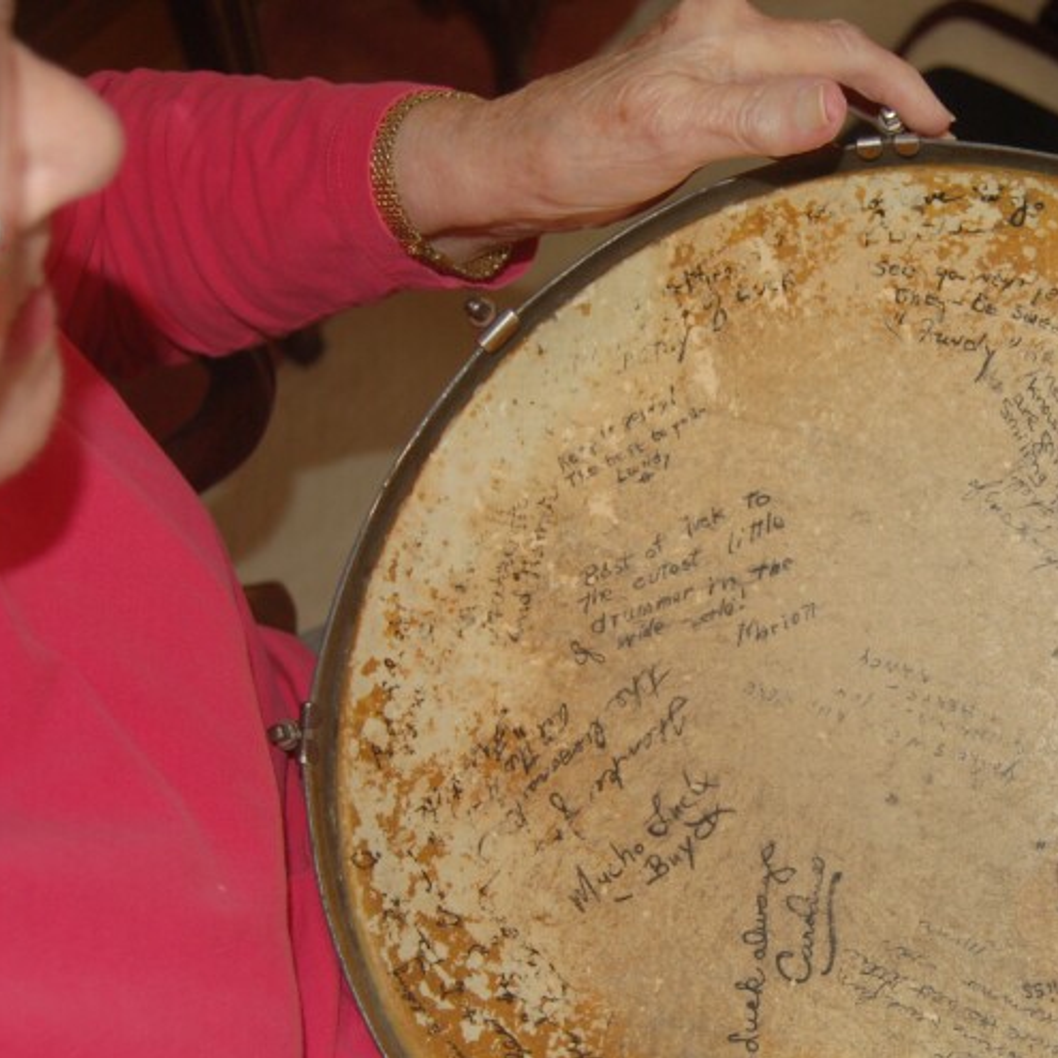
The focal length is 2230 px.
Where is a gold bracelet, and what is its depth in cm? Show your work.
Pixel: (396, 206)
Opposite edges: (385, 110), (454, 276)
Apparent size = sqrt((454 - 385)^2 + (276 - 110)^2) = 180 px
True size: about 5.8 cm
Depth = focal length * true size / apparent size = 2230 * 5.8 / 180 = 71.9 cm
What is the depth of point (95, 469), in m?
0.66
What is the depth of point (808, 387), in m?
0.68
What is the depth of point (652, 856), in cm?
66.1
